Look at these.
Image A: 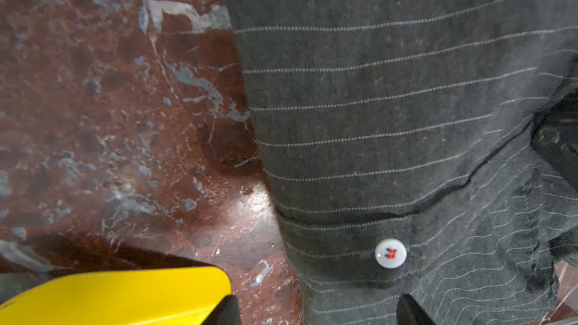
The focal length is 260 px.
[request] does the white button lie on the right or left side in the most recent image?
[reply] right
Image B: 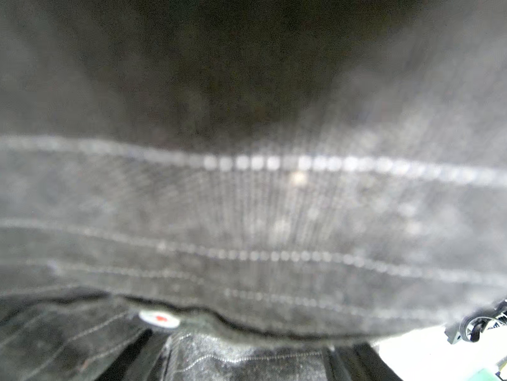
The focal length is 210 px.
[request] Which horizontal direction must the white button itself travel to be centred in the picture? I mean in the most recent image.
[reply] right
